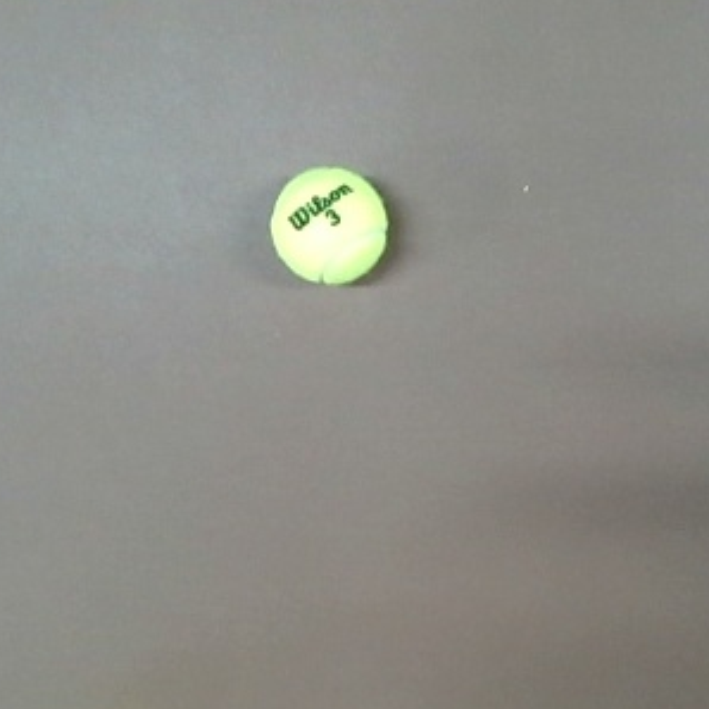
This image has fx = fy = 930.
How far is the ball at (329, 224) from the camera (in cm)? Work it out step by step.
Physical size: about 6.7 cm
Edges: (329, 167), (329, 284)
Size in pixels = 284 - 167 = 117 px
Depth = focal length * physical size / size in pixels = 930 * 6.7 / 117 = 53.3 cm
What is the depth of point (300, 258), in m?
0.540
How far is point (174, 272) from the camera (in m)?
0.596
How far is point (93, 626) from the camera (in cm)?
64.8
